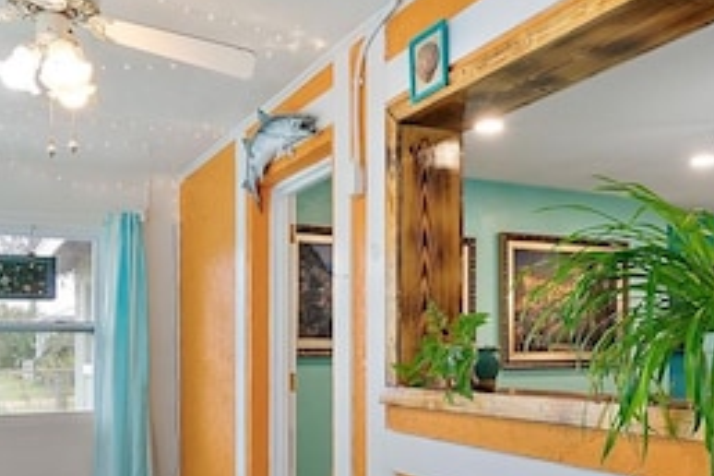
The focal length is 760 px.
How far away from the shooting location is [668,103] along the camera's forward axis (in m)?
3.61

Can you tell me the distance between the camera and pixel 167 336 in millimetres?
5085

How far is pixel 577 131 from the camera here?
403 cm

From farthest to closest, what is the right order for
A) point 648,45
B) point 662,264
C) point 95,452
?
point 95,452, point 648,45, point 662,264

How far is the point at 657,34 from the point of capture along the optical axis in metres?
1.93

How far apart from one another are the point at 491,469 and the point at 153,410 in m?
3.36

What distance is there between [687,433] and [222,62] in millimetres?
1718

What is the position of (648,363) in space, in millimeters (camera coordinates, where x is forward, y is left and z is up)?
(1352, -528, -234)

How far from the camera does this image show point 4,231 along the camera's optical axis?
4.83 metres

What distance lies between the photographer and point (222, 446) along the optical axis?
4120mm

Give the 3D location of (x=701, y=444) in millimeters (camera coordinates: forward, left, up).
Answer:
(1499, -705, -426)

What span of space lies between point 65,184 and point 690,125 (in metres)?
3.63

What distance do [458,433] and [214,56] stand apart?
1.35 m

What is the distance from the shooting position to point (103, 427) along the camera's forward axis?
4.69 metres

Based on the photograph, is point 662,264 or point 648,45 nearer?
point 662,264

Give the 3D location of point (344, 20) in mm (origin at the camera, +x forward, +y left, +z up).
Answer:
(2928, 42, 747)

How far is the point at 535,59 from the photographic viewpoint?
2103 millimetres

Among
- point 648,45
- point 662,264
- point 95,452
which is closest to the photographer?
point 662,264

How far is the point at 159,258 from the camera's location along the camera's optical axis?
5.13 meters

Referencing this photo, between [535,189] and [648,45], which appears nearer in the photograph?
[648,45]

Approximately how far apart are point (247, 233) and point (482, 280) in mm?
1709

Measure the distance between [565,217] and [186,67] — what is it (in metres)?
2.98
